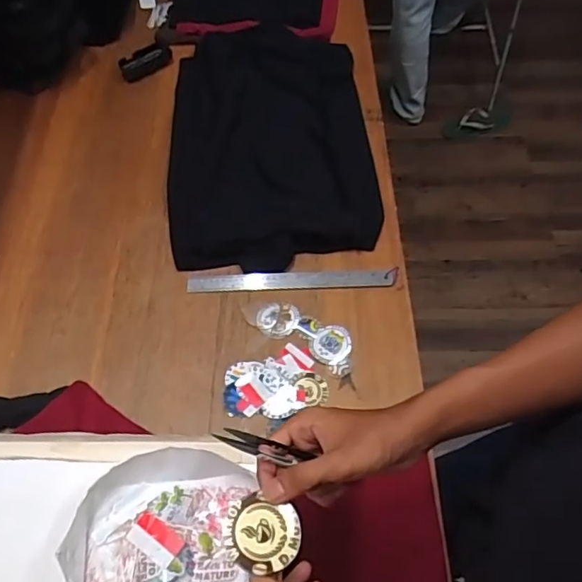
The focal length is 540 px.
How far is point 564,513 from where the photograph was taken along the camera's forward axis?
380 mm

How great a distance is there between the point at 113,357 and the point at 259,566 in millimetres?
490

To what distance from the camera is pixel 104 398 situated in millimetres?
763

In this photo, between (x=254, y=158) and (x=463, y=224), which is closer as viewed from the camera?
(x=254, y=158)

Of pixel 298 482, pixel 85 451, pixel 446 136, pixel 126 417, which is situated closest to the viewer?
pixel 298 482

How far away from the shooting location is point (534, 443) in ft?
1.519

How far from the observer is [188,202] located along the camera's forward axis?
927 mm

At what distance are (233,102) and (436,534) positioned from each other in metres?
0.818

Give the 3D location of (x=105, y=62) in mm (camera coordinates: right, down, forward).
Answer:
(-377, -462, 1115)

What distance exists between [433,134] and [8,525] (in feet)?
6.571

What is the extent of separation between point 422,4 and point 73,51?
3.861 ft

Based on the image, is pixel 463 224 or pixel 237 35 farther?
pixel 463 224

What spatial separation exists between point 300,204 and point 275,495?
59.2cm

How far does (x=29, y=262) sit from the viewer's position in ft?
2.903

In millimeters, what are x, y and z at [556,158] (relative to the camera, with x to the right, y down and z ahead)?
(1012, -502, 2125)

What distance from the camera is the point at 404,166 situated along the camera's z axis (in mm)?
1997

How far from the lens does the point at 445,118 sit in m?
2.206

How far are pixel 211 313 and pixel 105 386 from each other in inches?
7.58

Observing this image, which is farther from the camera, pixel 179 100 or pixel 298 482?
pixel 179 100

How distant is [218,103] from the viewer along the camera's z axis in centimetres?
104.8

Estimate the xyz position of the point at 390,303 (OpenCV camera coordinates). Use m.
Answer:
(0.154, 0.020, 0.852)

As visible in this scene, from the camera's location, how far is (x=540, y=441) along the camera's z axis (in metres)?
0.460

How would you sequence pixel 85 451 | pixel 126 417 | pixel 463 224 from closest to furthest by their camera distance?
1. pixel 85 451
2. pixel 126 417
3. pixel 463 224
